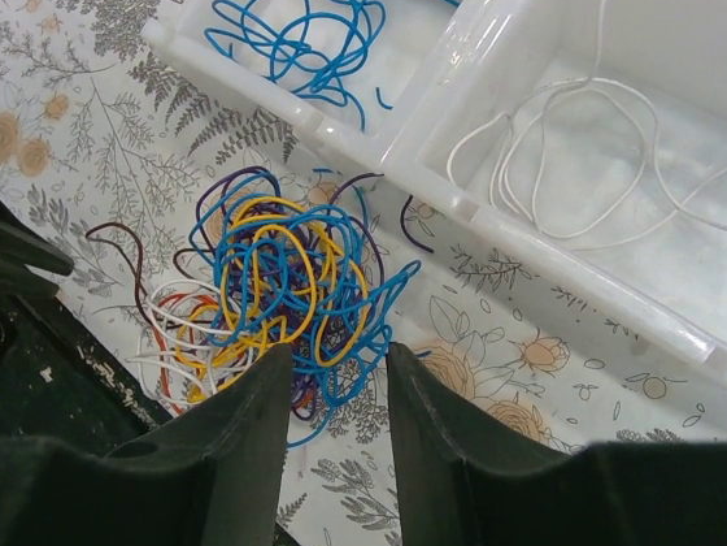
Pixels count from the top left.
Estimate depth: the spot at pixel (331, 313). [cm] 24.7 centimeters
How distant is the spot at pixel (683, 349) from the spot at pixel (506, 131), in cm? 13.8 centimeters
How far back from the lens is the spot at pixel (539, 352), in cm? 24.0 centimeters
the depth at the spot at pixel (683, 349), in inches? 6.1 inches
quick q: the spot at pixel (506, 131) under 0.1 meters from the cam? No
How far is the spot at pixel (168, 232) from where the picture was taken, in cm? 31.0 centimeters
